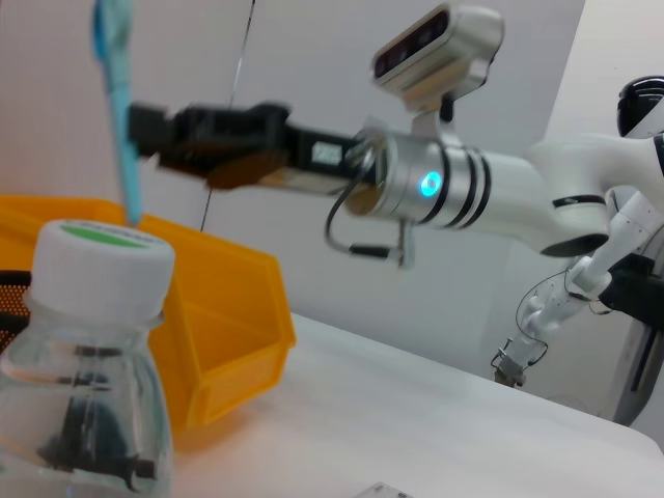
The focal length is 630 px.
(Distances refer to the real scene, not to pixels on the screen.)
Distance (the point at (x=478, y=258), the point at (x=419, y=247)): 7.4 centimeters
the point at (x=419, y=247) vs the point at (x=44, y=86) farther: the point at (x=419, y=247)
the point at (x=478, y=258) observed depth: 79.3 centimeters
